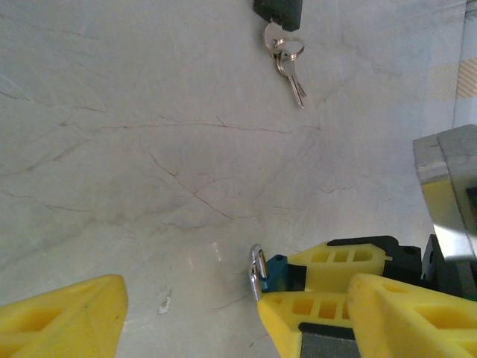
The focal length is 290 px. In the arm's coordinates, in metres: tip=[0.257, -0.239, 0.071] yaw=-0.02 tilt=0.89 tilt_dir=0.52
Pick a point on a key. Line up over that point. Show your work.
Key: pixel (293, 80)
Where the gripper would land: (149, 257)
Gap right in the picture: about 0.100 m
Gap up in the picture: about 0.095 m
Picture right, in the arm's axes = (cos(yaw), sin(yaw)) = (cos(-0.02), sin(-0.02)) = (1.000, -0.020)
Picture up, in the arm's axes = (-sin(yaw), cos(yaw)) = (0.020, 1.000)
Move = gap right * picture right + gap up * picture up = 0.100 * (1.000, -0.020) + 0.095 * (0.020, 1.000) = (0.102, 0.093) m
Goal = tip + move = (0.257, -0.239) + (0.102, 0.093) = (0.359, -0.146) m
Distance to move = sqrt(0.102^2 + 0.093^2) = 0.138 m
Lined up to begin with (within 0.02 m)? 0.138 >= 0.02, so no
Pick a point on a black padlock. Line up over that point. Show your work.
Black padlock: pixel (277, 10)
Where the gripper would land: (149, 257)
Gap right in the picture: about 0.072 m
Gap up in the picture: about 0.126 m
Picture right, in the arm's axes = (cos(yaw), sin(yaw)) = (cos(-0.02), sin(-0.02)) = (1.000, -0.020)
Picture up, in the arm's axes = (-sin(yaw), cos(yaw)) = (0.020, 1.000)
Move = gap right * picture right + gap up * picture up = 0.072 * (1.000, -0.020) + 0.126 * (0.020, 1.000) = (0.075, 0.125) m
Goal = tip + move = (0.257, -0.239) + (0.075, 0.125) = (0.332, -0.114) m
Distance to move = sqrt(0.075^2 + 0.125^2) = 0.146 m
Lined up to begin with (within 0.02 m)? 0.146 >= 0.02, so no
